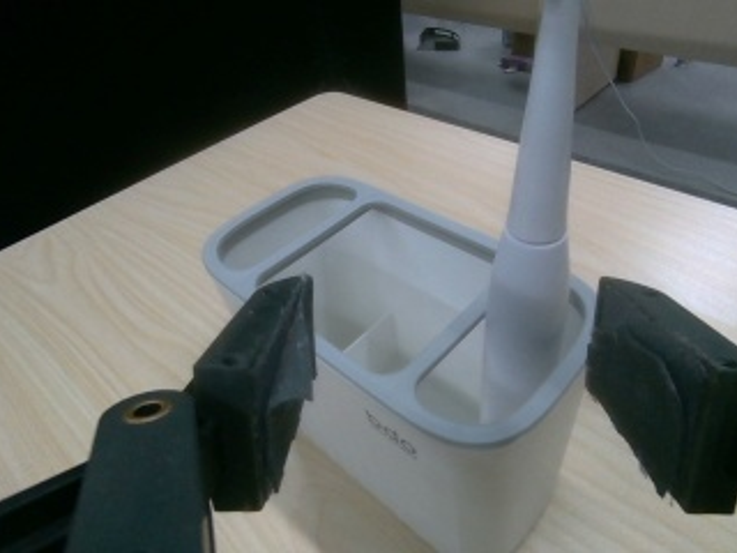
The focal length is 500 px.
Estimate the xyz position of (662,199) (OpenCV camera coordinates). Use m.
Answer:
(0.225, -0.059, 0.365)

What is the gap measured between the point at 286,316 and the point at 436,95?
2.137 metres

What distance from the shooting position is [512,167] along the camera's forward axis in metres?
0.426

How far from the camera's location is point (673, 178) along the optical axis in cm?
147.8

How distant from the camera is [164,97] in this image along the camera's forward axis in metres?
0.984

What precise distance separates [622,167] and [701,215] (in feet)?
4.520

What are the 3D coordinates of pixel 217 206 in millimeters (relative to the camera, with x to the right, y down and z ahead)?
(-128, -60, 438)

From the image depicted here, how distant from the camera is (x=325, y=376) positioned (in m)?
0.164

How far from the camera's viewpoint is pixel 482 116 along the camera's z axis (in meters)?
1.874

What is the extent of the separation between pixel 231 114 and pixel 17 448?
3.129 feet

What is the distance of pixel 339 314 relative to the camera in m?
0.275

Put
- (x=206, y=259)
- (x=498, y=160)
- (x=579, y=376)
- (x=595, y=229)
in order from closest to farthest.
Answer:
(x=579, y=376), (x=206, y=259), (x=595, y=229), (x=498, y=160)

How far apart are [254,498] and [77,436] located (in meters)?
0.262

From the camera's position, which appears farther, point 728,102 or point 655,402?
point 728,102

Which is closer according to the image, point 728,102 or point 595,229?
point 595,229

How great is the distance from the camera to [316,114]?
0.549 m

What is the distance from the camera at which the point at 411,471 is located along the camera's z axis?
0.160m
